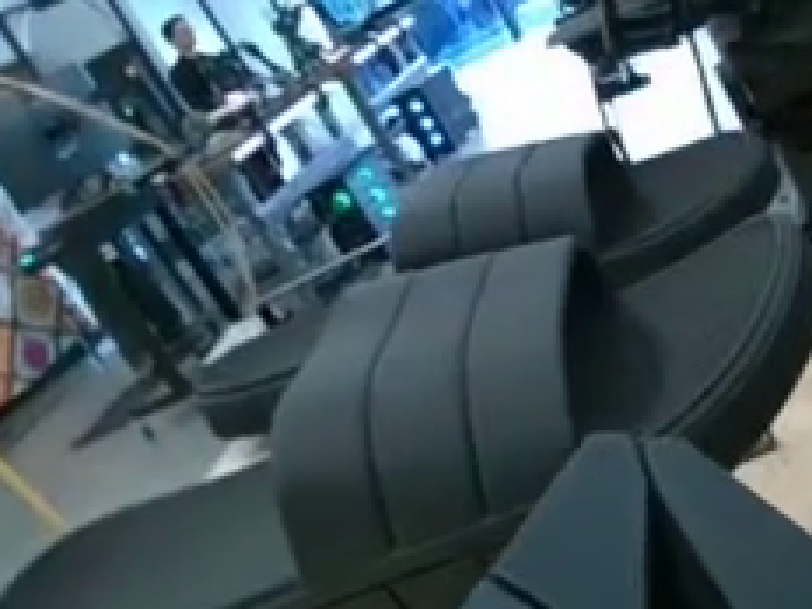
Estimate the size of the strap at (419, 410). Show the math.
Physical size ≈ 7.5 cm
Opposite edges: (275, 455), (566, 366)
Size in the image = √((566 − 275)² + (455 − 366)²) = 304 px
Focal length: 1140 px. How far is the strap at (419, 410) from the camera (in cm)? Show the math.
Distance = focal length × physical size / size in the image = 1140 × 7.5 / 304 = 28.1 cm
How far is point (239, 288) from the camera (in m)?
4.795
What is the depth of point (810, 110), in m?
0.706
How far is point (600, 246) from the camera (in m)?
0.393
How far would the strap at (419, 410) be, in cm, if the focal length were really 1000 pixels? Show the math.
Distance = focal length × physical size / size in the image = 1000 × 7.5 / 304 = 24.7 cm
